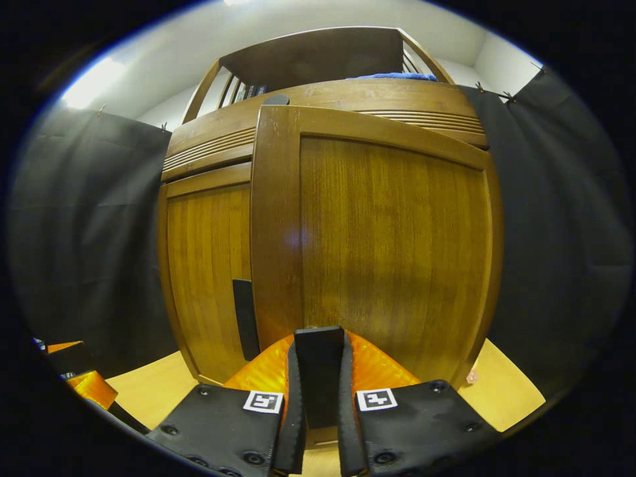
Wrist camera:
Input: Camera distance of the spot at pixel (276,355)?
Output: 10 cm from the camera.
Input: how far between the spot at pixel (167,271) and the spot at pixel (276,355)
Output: About 34 cm.
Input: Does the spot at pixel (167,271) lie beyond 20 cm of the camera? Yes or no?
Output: Yes.
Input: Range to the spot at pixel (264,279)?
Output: I'd estimate 16 cm.
